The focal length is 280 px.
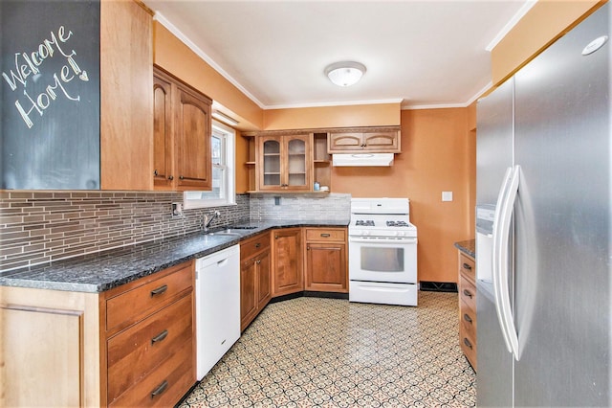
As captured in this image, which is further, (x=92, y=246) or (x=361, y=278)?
(x=361, y=278)

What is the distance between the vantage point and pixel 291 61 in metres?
2.43

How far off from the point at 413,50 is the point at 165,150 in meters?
2.05

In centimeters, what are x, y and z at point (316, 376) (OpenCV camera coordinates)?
(8, 121, 194)

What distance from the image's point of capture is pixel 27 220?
1.43m

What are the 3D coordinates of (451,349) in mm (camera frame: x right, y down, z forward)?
(1191, 1183, 2262)

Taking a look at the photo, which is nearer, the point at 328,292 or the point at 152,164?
the point at 152,164

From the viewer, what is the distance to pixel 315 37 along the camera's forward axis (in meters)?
2.04

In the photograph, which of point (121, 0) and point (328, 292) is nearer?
point (121, 0)

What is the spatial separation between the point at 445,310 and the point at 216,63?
3386 millimetres

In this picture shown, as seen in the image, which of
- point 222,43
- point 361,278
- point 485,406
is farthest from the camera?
point 361,278

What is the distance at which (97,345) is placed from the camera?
1.14 meters

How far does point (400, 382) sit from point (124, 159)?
2217 mm

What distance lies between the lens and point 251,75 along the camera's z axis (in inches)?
107

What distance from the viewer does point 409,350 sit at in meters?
2.26

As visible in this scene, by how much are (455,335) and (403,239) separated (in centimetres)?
102

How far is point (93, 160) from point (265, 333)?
1.95 m

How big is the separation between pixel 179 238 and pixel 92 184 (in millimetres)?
1074

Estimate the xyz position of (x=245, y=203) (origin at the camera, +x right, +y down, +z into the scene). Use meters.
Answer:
(-0.87, -0.01, 3.95)

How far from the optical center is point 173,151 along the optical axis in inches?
77.0

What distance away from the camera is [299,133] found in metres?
3.65

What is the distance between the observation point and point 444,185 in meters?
3.70

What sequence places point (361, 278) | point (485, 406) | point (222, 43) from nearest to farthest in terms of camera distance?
point (485, 406) → point (222, 43) → point (361, 278)
